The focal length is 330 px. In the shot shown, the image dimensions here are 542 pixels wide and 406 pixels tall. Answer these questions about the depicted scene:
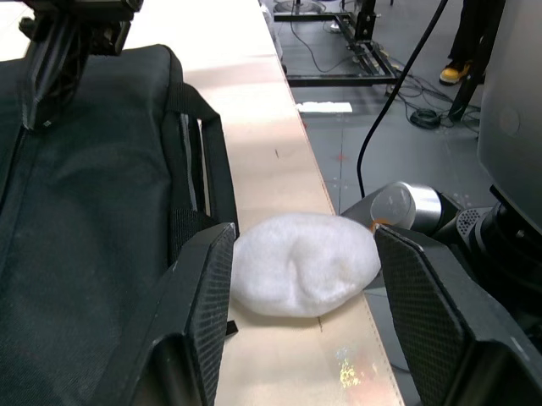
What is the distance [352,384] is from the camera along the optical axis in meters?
0.157

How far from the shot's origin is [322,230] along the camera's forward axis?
0.202 meters

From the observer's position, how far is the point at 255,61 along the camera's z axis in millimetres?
400

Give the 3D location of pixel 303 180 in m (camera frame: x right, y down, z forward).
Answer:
(0.026, -0.016, 0.255)

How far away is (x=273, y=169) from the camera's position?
26.5cm

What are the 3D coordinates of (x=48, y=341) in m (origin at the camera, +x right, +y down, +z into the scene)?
(-0.090, 0.057, 0.135)

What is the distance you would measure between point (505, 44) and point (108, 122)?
273mm

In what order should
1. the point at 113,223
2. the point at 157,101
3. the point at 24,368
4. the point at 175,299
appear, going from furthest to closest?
the point at 157,101 > the point at 113,223 > the point at 24,368 > the point at 175,299

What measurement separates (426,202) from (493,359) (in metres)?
0.389

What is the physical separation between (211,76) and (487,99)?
0.272 m

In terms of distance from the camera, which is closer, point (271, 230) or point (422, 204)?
point (271, 230)

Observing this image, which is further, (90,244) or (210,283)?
(90,244)

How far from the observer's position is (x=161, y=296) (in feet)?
0.209

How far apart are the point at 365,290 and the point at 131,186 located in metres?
0.149

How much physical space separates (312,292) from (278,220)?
47mm

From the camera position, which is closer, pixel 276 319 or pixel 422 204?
pixel 276 319

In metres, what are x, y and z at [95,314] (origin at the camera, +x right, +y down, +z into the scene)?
(-0.075, 0.049, 0.143)

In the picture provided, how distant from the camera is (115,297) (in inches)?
5.89

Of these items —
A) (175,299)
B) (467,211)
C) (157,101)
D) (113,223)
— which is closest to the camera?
(175,299)

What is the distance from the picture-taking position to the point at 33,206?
6.93 inches

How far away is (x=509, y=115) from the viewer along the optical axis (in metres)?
0.225

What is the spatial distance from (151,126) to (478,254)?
31.1 cm

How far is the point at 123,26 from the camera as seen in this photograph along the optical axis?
240 mm
